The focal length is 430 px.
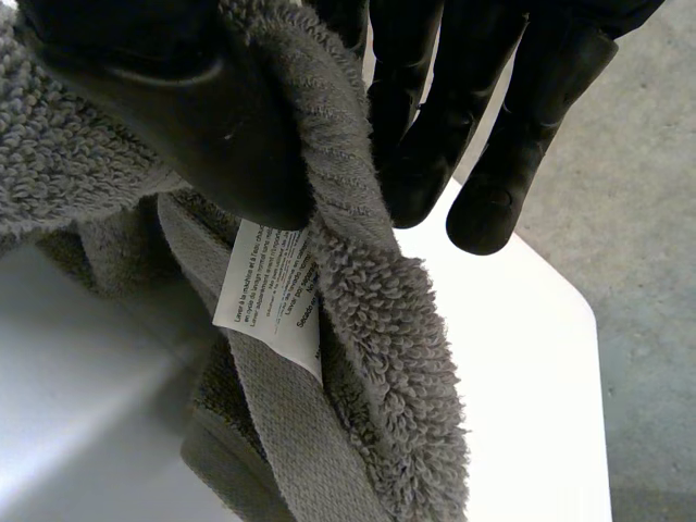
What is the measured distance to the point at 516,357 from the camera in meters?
0.46

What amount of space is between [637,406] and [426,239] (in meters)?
0.51

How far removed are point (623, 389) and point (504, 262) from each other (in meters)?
0.34

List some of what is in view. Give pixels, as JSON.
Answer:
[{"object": "white care label", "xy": [272, 287]}, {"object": "towel", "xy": [369, 326]}]

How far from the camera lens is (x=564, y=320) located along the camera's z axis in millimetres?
575

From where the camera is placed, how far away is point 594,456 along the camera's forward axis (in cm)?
41.0

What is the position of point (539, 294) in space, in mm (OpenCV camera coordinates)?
(269, 51, 587)

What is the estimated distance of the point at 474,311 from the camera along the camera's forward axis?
18.80 inches

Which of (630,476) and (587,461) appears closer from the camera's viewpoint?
(587,461)

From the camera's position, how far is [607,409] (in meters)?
0.73

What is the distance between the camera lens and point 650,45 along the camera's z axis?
51.3 cm

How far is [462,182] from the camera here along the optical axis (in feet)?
2.23

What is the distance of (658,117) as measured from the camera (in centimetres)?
53.8

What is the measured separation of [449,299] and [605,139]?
1.089 ft

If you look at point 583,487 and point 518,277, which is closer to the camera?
point 583,487

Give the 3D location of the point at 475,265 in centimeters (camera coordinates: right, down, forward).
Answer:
(16.7, 1.1, 54.3)

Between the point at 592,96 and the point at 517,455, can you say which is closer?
the point at 517,455

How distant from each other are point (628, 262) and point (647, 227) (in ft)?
0.19
